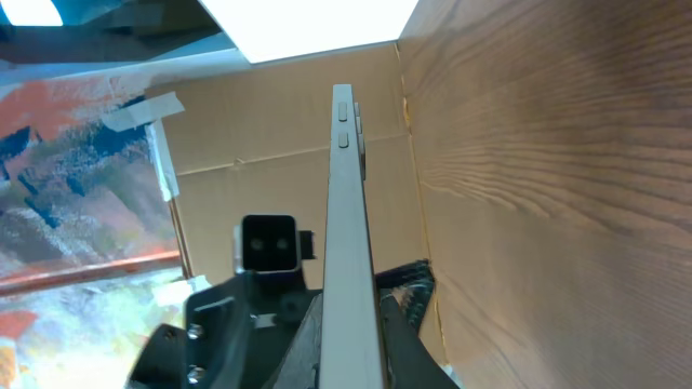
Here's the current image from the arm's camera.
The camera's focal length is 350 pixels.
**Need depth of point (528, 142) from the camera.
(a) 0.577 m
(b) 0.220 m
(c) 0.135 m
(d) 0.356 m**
(d)

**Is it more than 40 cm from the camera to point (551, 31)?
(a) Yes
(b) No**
(b)

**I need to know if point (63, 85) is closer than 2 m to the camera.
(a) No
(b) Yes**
(b)

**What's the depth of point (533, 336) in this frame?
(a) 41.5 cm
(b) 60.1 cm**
(a)

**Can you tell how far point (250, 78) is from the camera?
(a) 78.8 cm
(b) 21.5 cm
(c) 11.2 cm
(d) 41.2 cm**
(a)

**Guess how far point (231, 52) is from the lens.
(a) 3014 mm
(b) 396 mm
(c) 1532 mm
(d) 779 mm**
(d)

